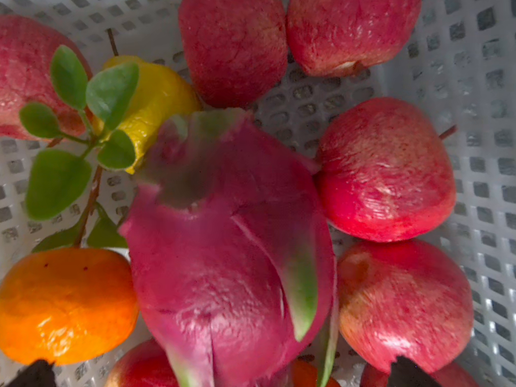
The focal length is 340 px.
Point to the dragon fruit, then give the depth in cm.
column 228, row 247, 11.4 cm
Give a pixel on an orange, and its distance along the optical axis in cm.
column 63, row 306, 14.0 cm
